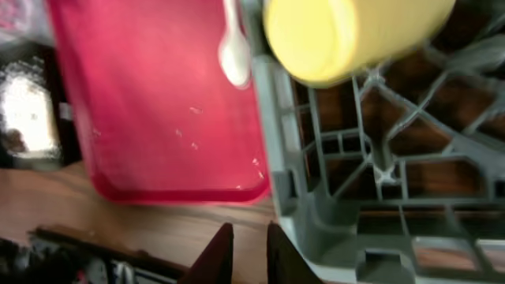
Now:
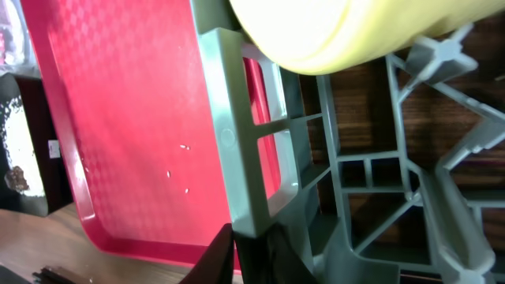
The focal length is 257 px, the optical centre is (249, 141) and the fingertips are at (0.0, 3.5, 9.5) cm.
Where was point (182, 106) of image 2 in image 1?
[195, 78]
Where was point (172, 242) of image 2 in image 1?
[177, 189]
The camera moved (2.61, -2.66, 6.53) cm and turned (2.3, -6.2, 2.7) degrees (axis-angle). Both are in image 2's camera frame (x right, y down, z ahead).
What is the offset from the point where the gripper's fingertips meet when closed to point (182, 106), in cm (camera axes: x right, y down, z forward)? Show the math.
Match in image 1: (195, 78)
Lens distortion: small
Without the rotation = (195, 78) rotated by (-2.3, 6.2, -2.7) degrees = (221, 92)
Parallax in x = 221 - 182 = 39 px
Pixels from centre = 221 - 249 = -28 px
Depth = (focal length * move right - pixels from centre * move ahead) / parallax = (257 * 2.61 - (-28) * 6.53) / 39 = (670.77 - (-182.84)) / 39 = 853.61 / 39 = 21.9 cm
Right of the camera = (x - centre x) * depth / focal length = (182 - 249) * 21.9 / 257 = -5.7 cm
Down from the camera = (y - centre y) * depth / focal length = (106 - 141) * 21.9 / 257 = -3.0 cm
Offset = (right, down, depth) - fingertips = (-5.7, -3.0, 21.9) - (0.0, 3.5, 9.5) = (-5.7, -6.5, 12.4) cm
Would the fingertips close on that exact spot? no
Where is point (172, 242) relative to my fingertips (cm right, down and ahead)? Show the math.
Match in image 1: (177, 189)
Lens distortion: small
Without the rotation = (177, 189) rotated by (-2.3, 6.2, -2.7) degrees = (208, 201)
Parallax in y = 201 - 242 = -41 px
Pixels from centre = 201 - 141 = 60 px
Depth = (focal length * move down - pixels from centre * move ahead) / parallax = (257 * (-2.66) - 60 * 6.53) / (-41) = (-683.62 - 391.8) / (-41) = -1075.42 / (-41) = 26.2 cm
Right of the camera = (x - centre x) * depth / focal length = (172 - 249) * 26.2 / 257 = -7.8 cm
Down from the camera = (y - centre y) * depth / focal length = (242 - 141) * 26.2 / 257 = 10.3 cm
Offset = (right, down, depth) - fingertips = (-7.8, 10.3, 26.2) - (0.0, 3.5, 9.5) = (-7.8, 6.8, 16.7) cm
Would the fingertips close on that exact spot? no
